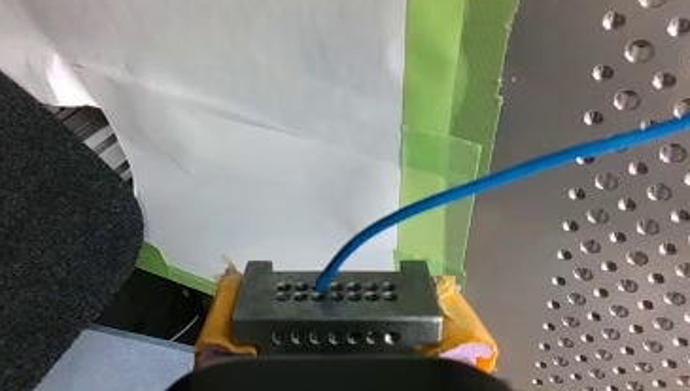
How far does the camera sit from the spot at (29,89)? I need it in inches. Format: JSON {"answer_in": 17.4}
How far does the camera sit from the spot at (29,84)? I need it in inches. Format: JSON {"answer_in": 17.2}
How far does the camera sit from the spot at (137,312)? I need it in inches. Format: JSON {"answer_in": 32.0}
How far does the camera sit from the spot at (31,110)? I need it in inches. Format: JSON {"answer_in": 17.3}
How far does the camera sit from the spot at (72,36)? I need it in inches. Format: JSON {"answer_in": 15.2}
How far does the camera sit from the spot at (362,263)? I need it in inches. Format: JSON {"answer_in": 14.3}
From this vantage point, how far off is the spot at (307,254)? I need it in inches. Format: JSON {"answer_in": 15.4}
